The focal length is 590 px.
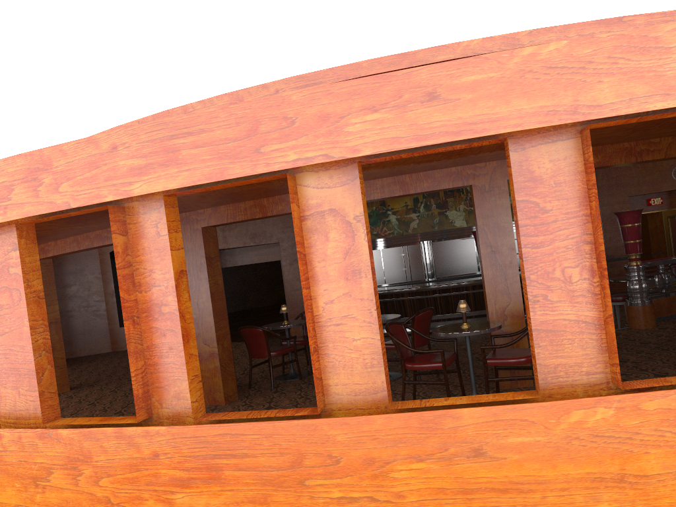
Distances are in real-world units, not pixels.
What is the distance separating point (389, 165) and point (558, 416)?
8.76 feet

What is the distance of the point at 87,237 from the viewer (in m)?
7.69

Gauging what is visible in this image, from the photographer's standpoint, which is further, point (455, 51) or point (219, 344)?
point (219, 344)

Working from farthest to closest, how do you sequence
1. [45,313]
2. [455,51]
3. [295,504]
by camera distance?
1. [455,51]
2. [45,313]
3. [295,504]

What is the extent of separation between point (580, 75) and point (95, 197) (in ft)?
9.80

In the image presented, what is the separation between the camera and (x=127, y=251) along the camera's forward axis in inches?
155

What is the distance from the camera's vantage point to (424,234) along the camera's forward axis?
15210 mm

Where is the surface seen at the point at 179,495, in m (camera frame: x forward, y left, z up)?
(3.69, 1.00, -1.47)

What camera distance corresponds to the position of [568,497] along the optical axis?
3151 mm

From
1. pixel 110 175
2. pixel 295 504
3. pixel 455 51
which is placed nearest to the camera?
pixel 295 504

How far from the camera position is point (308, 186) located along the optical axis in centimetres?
359

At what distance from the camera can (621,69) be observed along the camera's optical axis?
3065 millimetres

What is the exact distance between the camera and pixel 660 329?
7.78 m

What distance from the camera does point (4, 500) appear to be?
4283 millimetres

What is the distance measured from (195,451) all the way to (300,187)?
176 cm

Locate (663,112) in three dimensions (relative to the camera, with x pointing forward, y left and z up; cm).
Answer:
(325, -181, 83)

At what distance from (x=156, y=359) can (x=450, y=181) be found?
333 centimetres

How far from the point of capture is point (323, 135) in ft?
10.9

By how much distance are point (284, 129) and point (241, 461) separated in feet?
6.59

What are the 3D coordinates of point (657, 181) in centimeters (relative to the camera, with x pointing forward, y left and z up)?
(1465, -800, 200)

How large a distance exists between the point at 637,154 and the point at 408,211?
31.6ft

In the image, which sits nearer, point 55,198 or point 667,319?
point 55,198

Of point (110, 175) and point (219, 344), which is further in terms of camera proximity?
point (219, 344)
